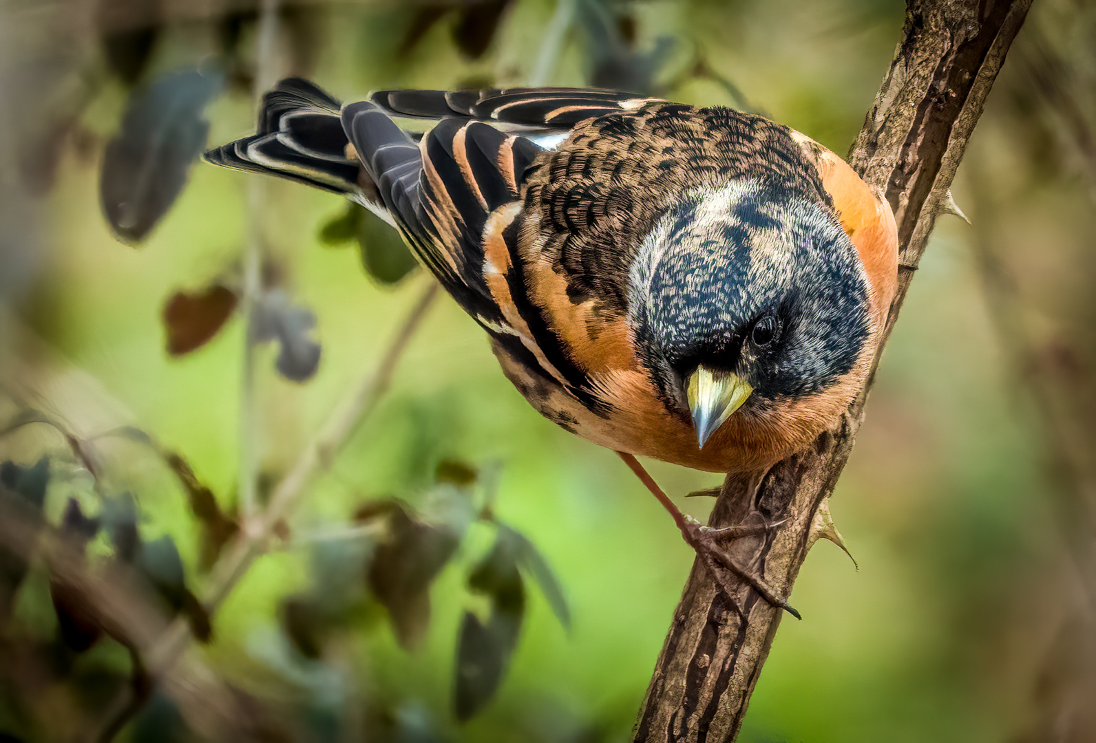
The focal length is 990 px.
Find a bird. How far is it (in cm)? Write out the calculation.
Pixel: (622, 259)
Edges: (266, 100), (868, 363)
Span in pixels = sqrt((868 - 266)^2 + (363 - 100)^2) = 657 px
Physical span ≈ 7.0 cm
Distance = focal length * physical span / span in pixels = 990 * 7.0 / 657 = 10.5 cm
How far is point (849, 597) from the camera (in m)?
0.12
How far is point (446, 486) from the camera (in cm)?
12.4
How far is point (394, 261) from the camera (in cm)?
12.3
